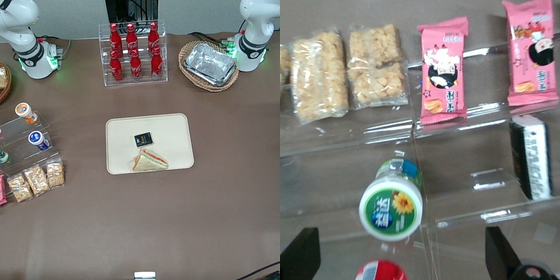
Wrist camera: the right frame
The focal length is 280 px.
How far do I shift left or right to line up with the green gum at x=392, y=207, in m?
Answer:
left by 0.017 m
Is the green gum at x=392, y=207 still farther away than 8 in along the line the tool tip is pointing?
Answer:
no
